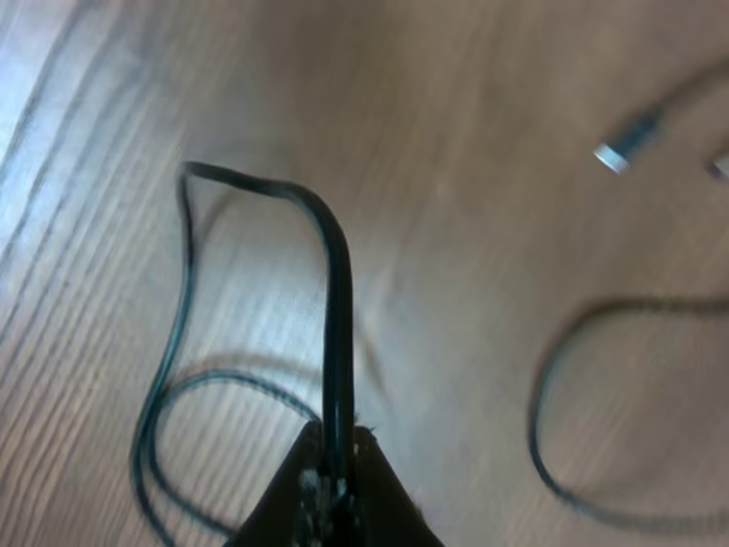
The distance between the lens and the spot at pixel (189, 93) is 0.225 metres.
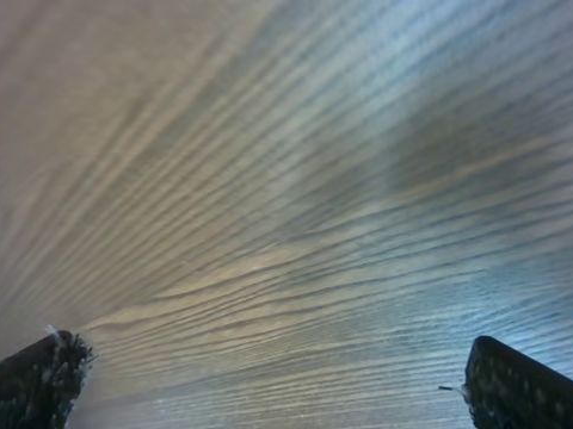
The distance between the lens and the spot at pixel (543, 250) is 0.180 metres.
